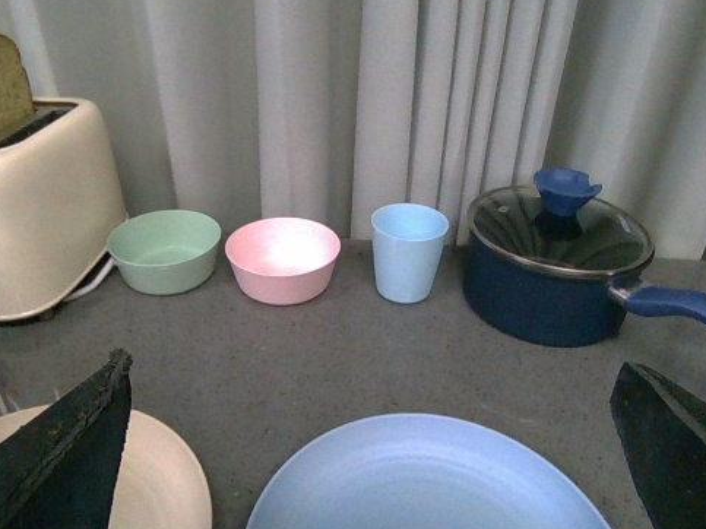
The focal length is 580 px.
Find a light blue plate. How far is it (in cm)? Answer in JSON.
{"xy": [398, 503], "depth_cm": 38.5}
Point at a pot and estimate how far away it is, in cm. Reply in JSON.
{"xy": [557, 262], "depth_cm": 49.2}
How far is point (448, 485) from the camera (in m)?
0.396
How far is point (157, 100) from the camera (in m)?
0.650
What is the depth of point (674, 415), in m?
0.084
